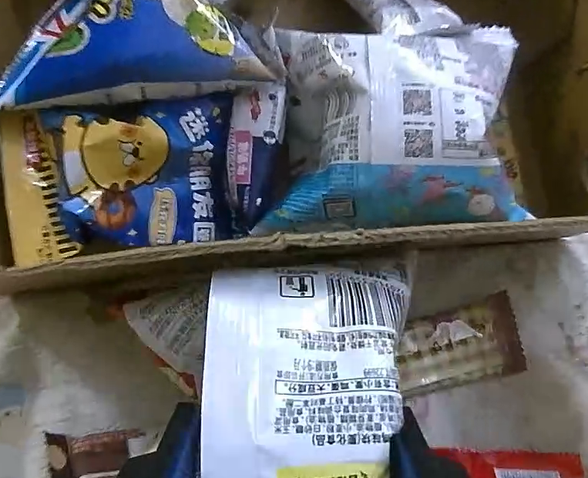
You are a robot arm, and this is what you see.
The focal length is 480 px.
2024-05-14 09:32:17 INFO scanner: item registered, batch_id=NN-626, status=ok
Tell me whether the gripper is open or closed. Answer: It looks partly open, with its jaws on either side of a packet.
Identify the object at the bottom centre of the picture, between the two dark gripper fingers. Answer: It is a mostly white snack packet with a barcode and printed text that appears upside down.
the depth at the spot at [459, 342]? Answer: 7.3 in
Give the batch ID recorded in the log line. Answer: NN-626
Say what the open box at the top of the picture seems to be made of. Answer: It seems to be made of brown cardboard.
